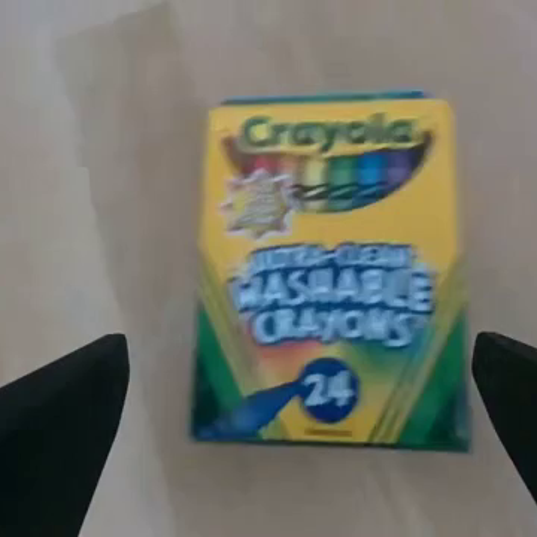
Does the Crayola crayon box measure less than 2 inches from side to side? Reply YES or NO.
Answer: NO
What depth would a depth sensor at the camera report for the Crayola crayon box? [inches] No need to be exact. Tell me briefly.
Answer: Somewhere near 5 inches.
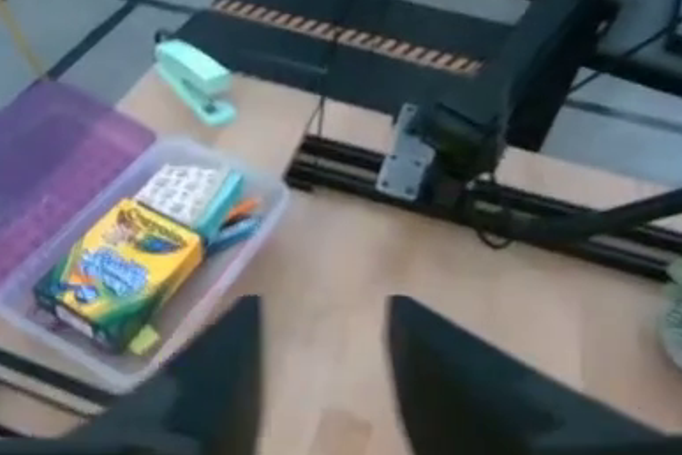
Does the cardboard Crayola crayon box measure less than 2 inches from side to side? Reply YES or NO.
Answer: NO
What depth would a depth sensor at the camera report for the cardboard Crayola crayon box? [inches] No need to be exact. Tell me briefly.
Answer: Somewhere near 16 inches.
